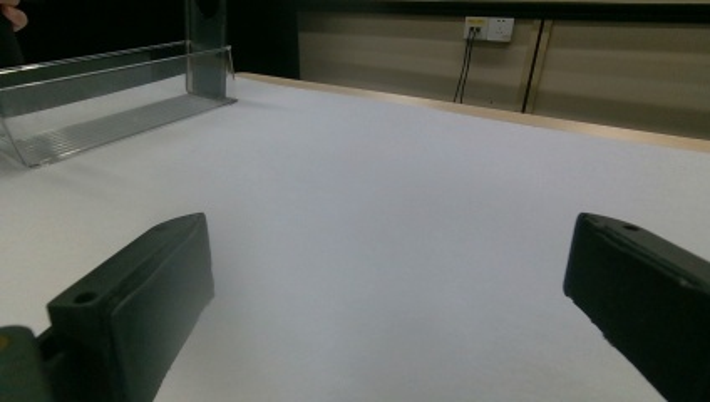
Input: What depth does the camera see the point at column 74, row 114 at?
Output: approx. 35.3 centimeters
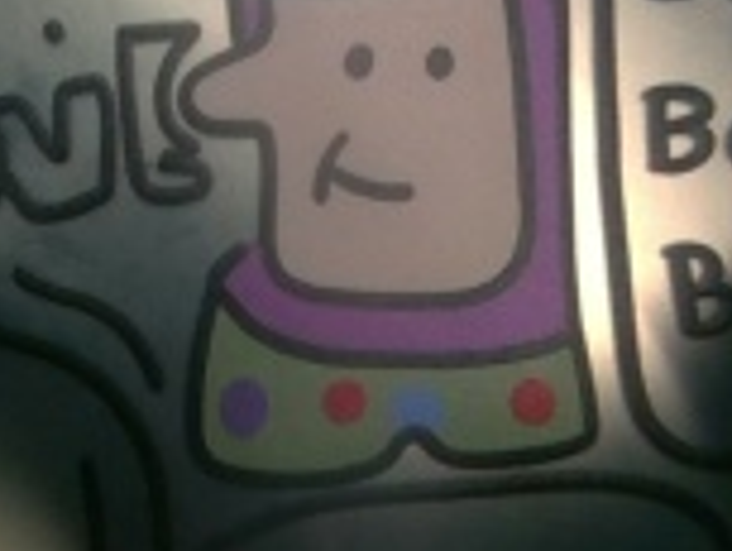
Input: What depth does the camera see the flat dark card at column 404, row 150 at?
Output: approx. 7.7 centimeters
